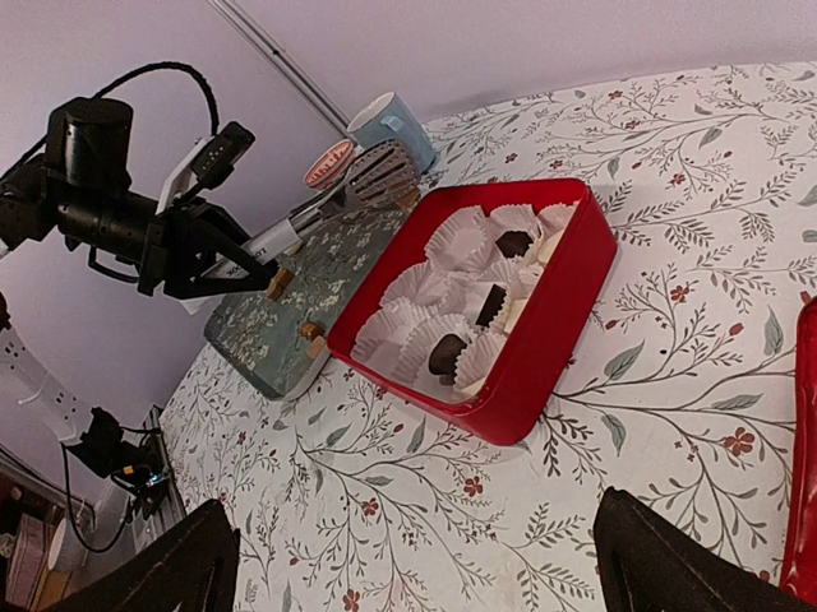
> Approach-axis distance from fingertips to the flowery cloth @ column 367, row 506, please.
Around 5.8 in
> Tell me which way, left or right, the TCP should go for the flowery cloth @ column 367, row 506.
Left
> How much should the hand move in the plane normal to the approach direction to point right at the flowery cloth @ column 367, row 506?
Left 1.3 in and down 7.0 in
